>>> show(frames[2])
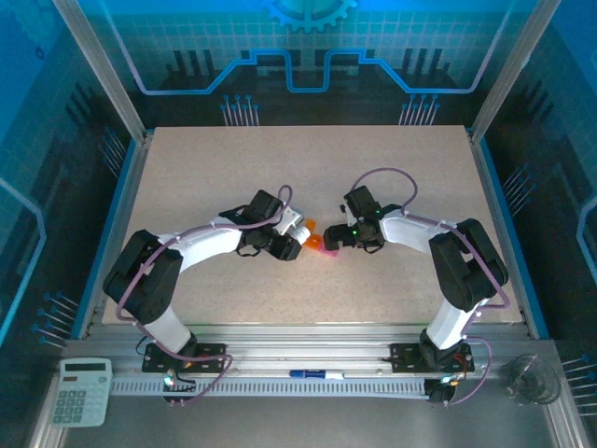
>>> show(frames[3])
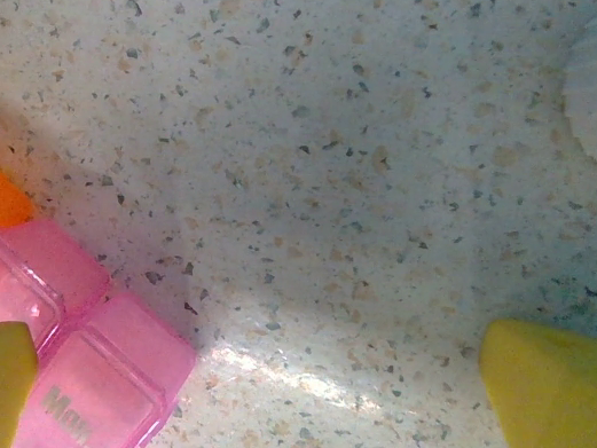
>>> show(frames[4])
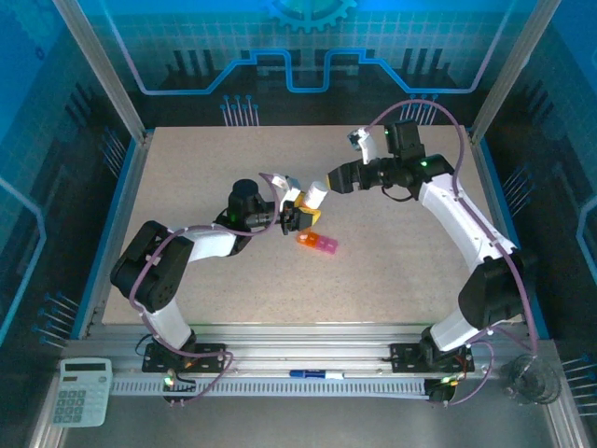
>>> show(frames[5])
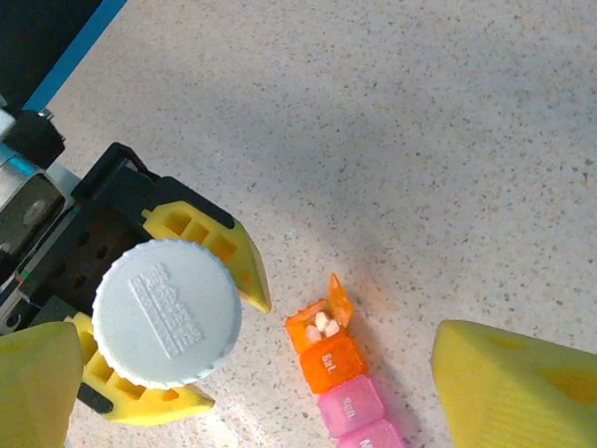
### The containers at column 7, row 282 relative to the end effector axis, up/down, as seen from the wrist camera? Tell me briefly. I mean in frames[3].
Jog 0.009 m up.

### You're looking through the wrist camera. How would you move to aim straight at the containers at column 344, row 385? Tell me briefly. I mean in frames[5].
The move is 0.062 m right and 0.185 m down.

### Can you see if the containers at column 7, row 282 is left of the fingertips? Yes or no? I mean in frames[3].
yes

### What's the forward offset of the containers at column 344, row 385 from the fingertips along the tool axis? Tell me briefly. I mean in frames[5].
0.139 m along the approach axis.

